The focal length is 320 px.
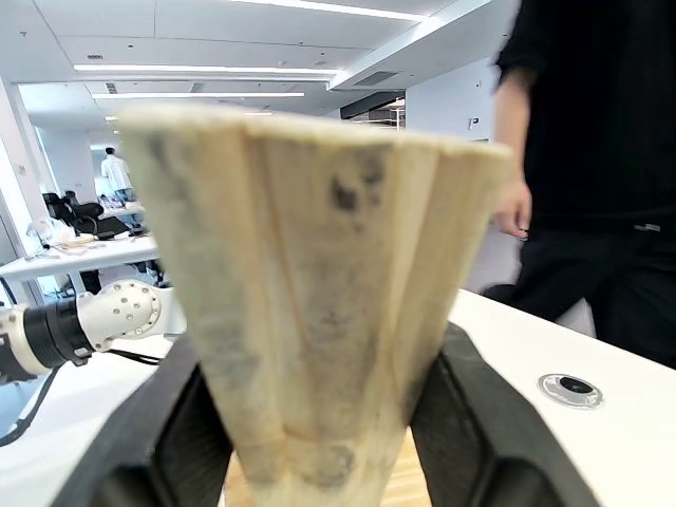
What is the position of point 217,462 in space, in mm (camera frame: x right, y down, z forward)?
(-24, 37, 66)

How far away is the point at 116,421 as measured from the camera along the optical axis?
5.6 centimetres

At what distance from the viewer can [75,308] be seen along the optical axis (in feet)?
1.042

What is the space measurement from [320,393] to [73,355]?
1.194ft

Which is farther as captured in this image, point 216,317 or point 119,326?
point 119,326

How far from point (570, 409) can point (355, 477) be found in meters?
0.347

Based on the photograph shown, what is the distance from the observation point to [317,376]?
6.1cm

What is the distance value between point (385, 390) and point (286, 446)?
0.081ft

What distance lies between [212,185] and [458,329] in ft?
0.194

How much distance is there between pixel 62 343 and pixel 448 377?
375mm

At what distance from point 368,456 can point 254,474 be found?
26mm

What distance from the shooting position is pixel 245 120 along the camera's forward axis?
44 mm

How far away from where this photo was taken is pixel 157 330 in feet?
1.132

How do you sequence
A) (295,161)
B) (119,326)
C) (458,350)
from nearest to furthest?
(295,161) → (458,350) → (119,326)

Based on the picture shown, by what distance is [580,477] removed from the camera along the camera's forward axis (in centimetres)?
5.1

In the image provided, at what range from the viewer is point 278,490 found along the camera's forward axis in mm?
74

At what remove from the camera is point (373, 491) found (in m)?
0.080

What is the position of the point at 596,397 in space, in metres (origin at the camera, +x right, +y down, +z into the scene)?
(0.271, 0.119, 0.328)

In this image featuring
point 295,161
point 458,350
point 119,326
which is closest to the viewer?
point 295,161

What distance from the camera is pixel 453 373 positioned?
0.061 metres

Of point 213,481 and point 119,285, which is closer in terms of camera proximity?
point 213,481

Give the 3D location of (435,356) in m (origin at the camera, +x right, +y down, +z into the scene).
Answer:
(0.021, 0.015, 0.066)

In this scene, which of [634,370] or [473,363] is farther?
[634,370]
